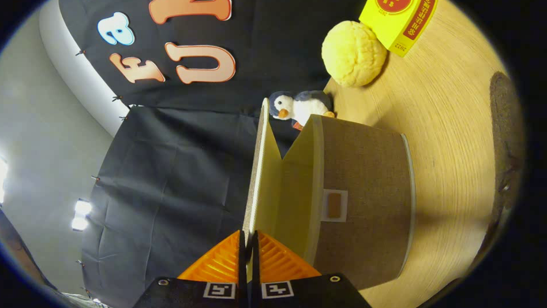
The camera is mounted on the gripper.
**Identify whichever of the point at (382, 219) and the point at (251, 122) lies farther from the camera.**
That would be the point at (251, 122).

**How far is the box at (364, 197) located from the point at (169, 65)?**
~94.2 cm

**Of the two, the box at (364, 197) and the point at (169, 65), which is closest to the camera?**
The box at (364, 197) is in front.

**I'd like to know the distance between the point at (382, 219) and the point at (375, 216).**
My estimate is 1.3 cm.

